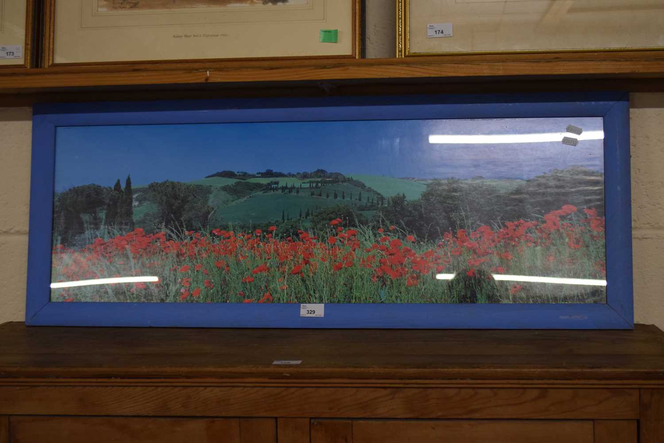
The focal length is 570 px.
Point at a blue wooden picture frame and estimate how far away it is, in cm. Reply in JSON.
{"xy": [337, 311], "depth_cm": 95.8}
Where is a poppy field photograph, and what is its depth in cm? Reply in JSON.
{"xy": [333, 211], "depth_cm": 98.2}
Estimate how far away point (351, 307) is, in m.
0.96
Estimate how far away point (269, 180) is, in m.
0.99
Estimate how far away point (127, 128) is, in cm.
101.1
